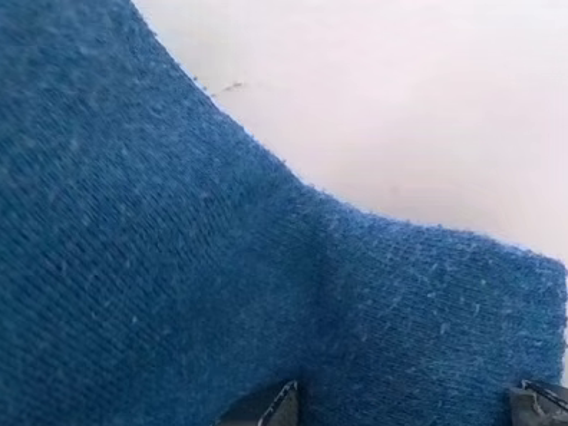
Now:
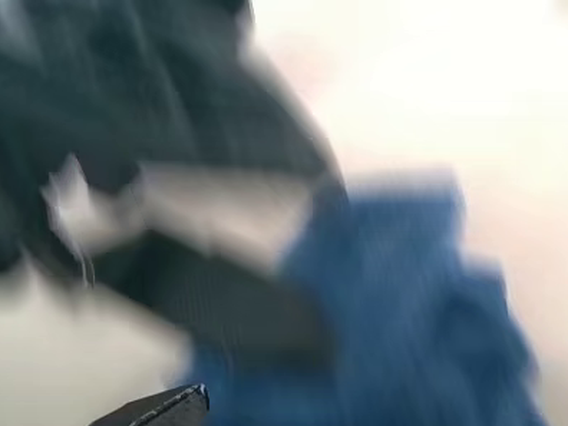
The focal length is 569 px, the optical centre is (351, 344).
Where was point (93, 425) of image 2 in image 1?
on the gripper
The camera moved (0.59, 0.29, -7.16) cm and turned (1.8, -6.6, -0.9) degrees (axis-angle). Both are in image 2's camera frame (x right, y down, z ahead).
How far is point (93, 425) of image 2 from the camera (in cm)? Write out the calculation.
In image 1: it moves with the camera, so can't triangulate
Estimated depth ≈ 7.6 cm
